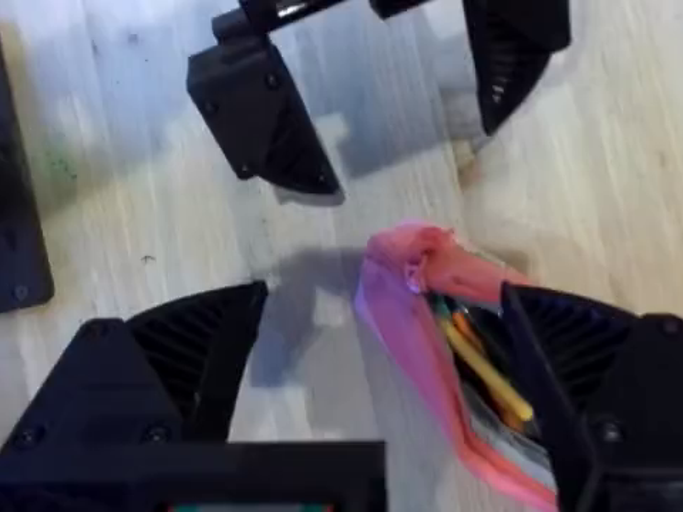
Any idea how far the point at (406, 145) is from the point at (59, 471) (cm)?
About 30.0cm.
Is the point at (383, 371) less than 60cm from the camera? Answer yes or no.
Yes.
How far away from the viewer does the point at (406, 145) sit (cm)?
About 36.1cm.
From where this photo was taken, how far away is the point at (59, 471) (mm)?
About 104mm.
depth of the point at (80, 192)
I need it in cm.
About 37.0cm.
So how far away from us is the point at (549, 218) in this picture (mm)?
About 358mm.
